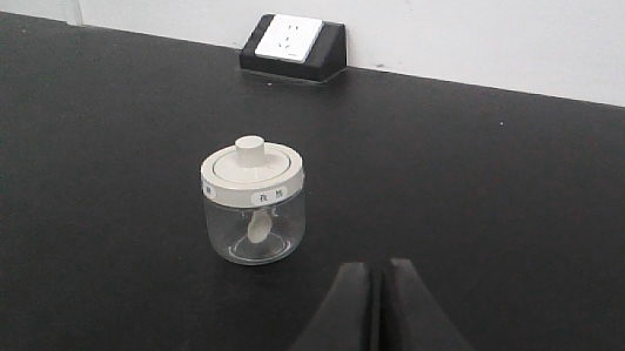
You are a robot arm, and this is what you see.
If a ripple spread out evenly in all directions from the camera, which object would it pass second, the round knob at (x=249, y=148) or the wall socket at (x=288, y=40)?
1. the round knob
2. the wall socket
2. the wall socket
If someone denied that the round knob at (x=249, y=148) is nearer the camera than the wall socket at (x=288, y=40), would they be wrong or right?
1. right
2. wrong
2. wrong
